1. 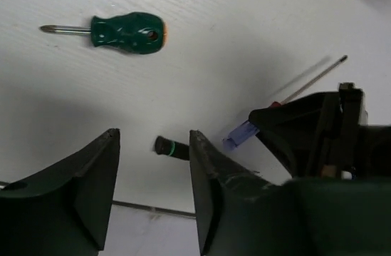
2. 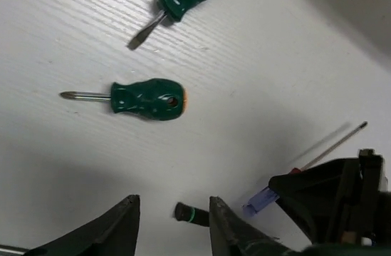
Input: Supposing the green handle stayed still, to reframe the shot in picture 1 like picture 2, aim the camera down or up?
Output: up
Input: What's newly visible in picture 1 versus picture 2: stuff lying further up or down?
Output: down
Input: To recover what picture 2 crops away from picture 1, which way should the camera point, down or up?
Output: down
